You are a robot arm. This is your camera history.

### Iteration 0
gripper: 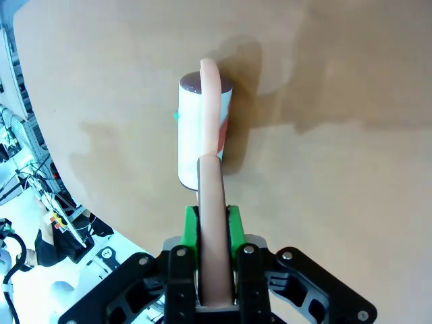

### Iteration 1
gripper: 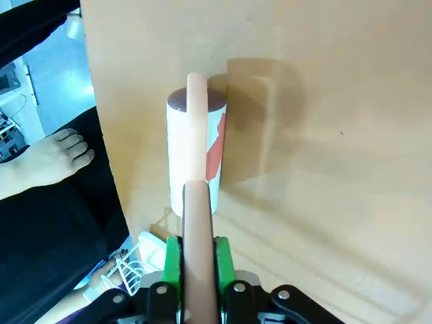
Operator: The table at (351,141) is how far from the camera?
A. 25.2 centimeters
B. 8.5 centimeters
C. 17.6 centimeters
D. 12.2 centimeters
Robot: C.
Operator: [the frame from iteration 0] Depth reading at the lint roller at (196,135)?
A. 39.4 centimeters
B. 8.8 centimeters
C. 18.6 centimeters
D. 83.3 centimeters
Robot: C.
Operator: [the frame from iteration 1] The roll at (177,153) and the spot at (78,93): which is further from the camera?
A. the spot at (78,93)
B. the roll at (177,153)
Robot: A.
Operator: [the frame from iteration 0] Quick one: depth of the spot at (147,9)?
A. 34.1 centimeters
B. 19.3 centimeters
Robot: B.
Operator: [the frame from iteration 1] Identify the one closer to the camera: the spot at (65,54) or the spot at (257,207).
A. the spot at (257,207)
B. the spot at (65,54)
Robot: A.
